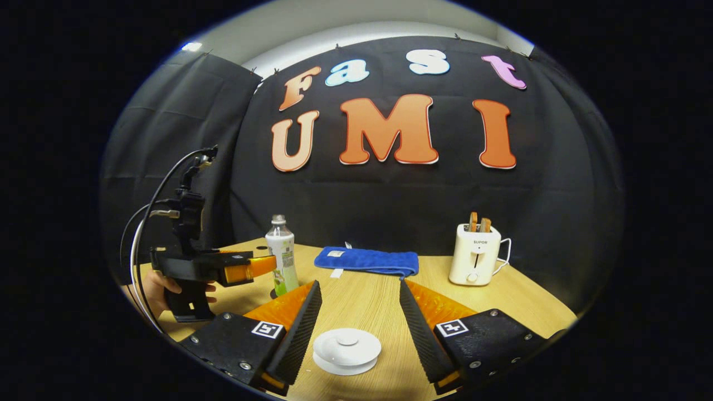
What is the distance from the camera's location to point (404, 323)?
24.8cm

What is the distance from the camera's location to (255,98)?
2.819 ft

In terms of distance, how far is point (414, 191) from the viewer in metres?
0.551

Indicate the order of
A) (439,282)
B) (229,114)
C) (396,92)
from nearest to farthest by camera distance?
(439,282) < (396,92) < (229,114)

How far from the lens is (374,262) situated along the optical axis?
0.504 metres

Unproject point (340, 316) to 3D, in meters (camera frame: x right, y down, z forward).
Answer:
(-0.033, 0.242, 0.278)

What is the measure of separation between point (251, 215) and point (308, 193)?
0.403 meters

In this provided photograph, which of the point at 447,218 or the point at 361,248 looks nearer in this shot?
the point at 447,218

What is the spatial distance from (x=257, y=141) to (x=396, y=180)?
0.771 meters

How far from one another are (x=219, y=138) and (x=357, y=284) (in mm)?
1094

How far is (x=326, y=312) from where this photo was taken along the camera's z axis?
0.946ft

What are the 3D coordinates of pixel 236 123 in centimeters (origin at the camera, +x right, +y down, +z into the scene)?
(-77.7, -58.9, 82.3)

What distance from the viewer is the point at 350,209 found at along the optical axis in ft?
2.102

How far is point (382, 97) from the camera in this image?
54.9cm

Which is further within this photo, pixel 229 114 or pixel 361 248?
pixel 229 114

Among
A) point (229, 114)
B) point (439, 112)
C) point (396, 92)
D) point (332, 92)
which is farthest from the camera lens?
point (229, 114)

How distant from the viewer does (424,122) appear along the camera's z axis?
1.640 feet

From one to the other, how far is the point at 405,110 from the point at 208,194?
1.009 m

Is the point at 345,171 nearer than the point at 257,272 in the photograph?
No

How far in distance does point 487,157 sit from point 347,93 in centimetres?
60.3

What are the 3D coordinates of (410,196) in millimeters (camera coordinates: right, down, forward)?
(170, -32, 558)

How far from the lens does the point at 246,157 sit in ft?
2.698

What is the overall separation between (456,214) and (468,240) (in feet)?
0.621
